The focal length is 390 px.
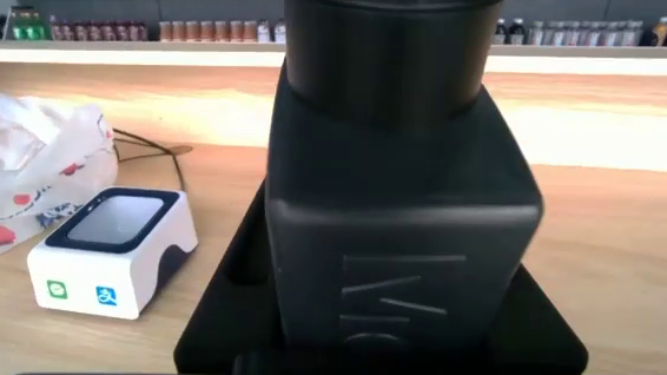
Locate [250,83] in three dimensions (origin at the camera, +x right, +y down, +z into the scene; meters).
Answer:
(-0.131, -0.166, 0.609)

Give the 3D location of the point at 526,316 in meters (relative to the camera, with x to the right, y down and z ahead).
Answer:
(0.037, 0.025, 0.074)

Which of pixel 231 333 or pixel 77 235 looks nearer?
pixel 231 333

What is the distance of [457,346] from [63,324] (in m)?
0.354

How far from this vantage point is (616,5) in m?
1.473

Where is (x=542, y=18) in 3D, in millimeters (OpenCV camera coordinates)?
(846, -682, 1534)

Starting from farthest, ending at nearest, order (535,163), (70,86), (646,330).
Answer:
(70,86) → (535,163) → (646,330)

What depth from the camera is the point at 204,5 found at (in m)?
1.766

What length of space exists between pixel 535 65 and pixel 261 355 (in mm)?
508

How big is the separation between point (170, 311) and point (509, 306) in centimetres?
31.1

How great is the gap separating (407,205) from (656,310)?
1.244 feet

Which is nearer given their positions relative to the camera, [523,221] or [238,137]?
[523,221]

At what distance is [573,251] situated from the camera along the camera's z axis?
1.253ft

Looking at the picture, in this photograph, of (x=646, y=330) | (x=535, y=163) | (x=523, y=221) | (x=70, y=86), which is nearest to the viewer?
(x=523, y=221)

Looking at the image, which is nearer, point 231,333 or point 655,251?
point 231,333

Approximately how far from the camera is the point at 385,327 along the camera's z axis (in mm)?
65

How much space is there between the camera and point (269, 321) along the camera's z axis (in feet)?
0.233

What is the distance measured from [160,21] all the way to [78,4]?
1.323 feet

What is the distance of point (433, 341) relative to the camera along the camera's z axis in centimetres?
6.8

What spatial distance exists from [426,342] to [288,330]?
0.080 feet

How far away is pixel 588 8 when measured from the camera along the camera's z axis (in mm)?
1485

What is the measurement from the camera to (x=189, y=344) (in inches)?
2.66

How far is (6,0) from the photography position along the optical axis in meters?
1.672
